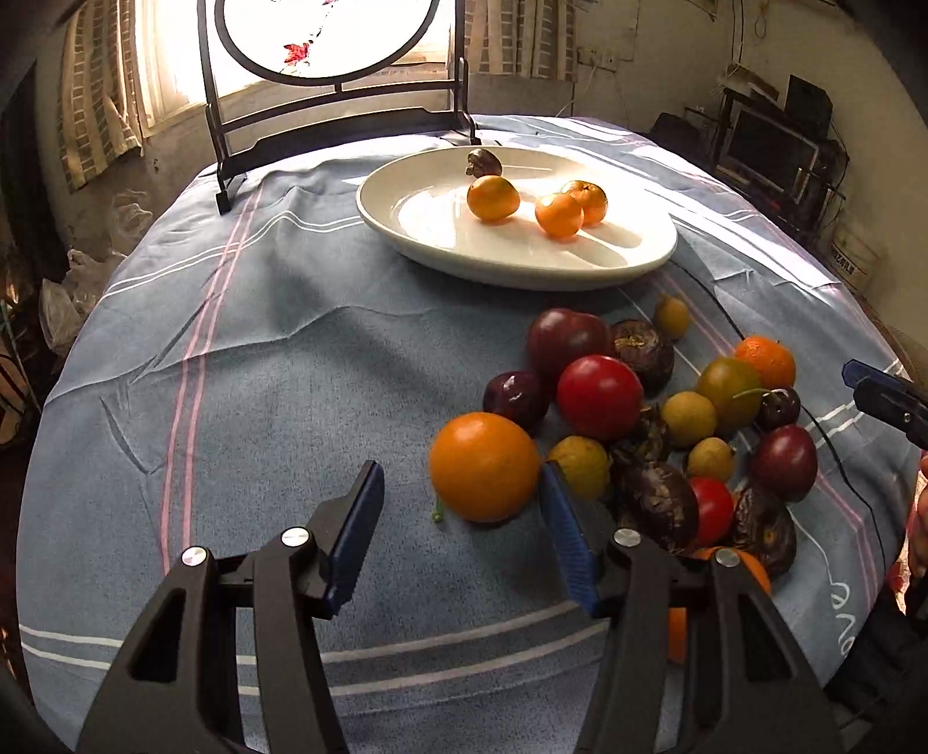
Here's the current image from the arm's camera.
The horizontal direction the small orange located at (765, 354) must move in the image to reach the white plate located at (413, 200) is left.
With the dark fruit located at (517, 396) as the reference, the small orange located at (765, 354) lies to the right in the picture.
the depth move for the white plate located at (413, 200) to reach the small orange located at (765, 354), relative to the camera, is closer
